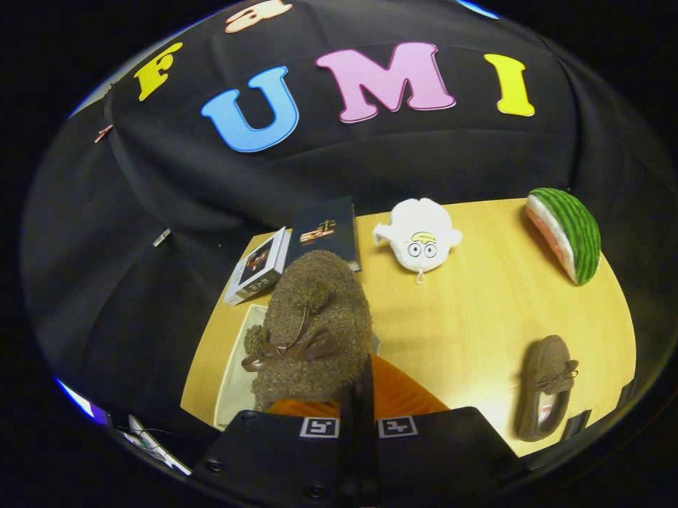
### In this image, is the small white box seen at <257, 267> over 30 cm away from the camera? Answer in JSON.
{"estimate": true}

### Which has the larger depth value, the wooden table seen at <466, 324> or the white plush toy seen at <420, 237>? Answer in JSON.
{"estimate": "white plush toy"}

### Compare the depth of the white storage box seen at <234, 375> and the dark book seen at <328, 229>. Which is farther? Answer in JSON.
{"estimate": "dark book"}

